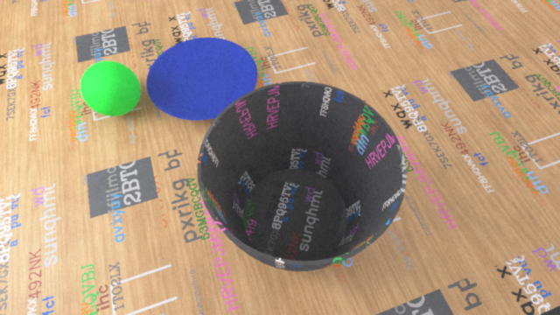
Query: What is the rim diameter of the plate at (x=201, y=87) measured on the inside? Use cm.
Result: 14.0
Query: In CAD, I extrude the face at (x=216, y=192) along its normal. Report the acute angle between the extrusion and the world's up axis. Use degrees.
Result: 80
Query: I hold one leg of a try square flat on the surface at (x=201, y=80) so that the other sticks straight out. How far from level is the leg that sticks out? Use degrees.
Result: 90
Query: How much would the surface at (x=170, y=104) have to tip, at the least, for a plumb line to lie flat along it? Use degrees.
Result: 65
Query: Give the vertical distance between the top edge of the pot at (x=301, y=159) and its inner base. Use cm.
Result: 12.0
